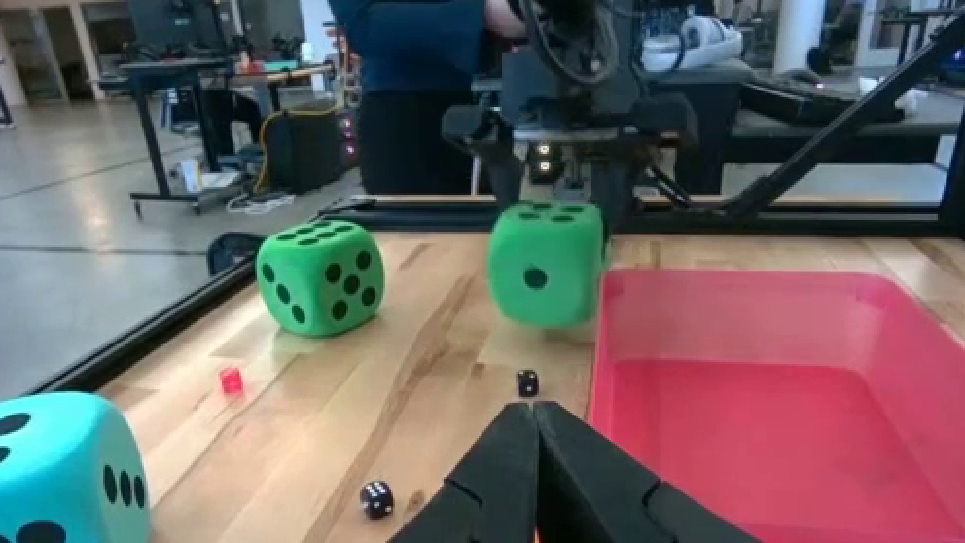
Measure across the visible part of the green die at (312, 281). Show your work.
Physical size ≈ 10.4 cm
Endpoints: (261, 294), (382, 264)
Size in the image = √((382 - 261)² + (294 - 264)²) = 125 px
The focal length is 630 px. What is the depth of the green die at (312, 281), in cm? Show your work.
Depth = focal length · physical size / size in the image = 630 · 10.4 / 125 = 52.4 cm
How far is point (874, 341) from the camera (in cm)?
40.9
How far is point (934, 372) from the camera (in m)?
0.338
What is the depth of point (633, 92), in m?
0.457
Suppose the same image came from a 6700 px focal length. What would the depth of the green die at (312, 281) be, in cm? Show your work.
Depth = focal length · physical size / size in the image = 6700 · 10.4 / 125 = 557.4 cm
